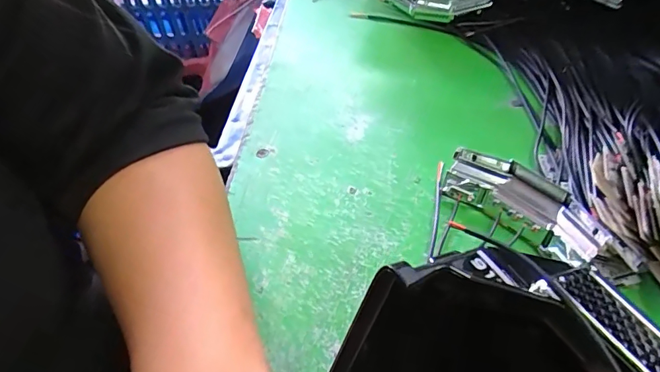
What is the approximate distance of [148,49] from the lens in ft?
0.876

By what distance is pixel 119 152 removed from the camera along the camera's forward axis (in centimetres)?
23.4

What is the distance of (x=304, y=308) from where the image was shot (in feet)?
0.880

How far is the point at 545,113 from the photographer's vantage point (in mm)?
353

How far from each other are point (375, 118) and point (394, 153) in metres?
0.042

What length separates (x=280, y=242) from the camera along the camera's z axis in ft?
0.985

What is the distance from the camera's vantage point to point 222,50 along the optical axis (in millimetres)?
980

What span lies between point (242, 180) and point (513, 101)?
21.9cm

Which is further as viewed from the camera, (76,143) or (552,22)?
(552,22)

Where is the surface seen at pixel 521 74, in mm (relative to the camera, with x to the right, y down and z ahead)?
(159, -93, 391)

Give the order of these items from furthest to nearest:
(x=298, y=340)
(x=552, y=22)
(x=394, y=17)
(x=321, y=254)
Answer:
(x=394, y=17), (x=552, y=22), (x=321, y=254), (x=298, y=340)

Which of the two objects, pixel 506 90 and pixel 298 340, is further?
pixel 506 90

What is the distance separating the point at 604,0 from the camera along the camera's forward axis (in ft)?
1.319

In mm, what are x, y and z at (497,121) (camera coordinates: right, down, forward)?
(127, -49, 358)

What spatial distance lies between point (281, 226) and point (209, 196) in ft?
0.226

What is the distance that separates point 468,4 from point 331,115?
0.175 m

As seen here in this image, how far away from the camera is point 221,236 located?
0.237m

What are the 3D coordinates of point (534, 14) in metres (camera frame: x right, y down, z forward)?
(0.181, -0.151, 0.416)

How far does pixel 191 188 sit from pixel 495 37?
31.4 centimetres

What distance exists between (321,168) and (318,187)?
0.020m

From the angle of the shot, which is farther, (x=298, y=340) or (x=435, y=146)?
(x=435, y=146)

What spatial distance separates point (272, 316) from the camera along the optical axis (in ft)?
0.872

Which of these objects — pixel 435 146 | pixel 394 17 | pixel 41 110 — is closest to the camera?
pixel 41 110
